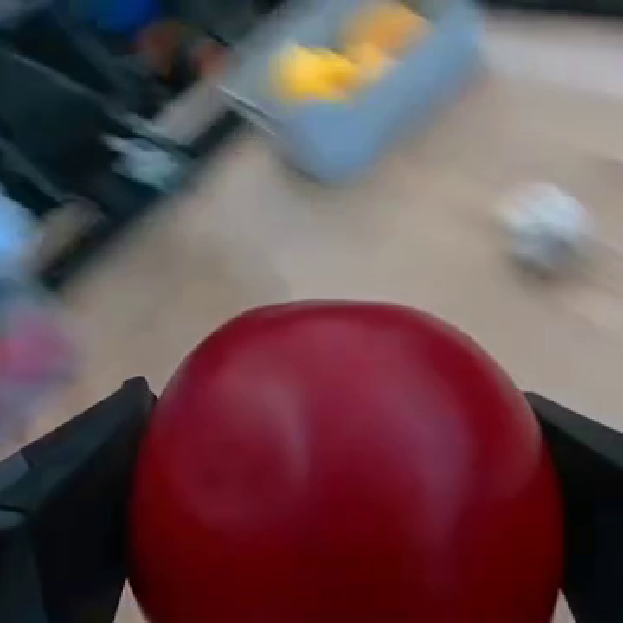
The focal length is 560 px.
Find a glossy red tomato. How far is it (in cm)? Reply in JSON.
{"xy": [346, 495], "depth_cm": 7.1}
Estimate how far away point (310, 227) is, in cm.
43.7
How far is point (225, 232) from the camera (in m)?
0.498
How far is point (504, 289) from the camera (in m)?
0.309
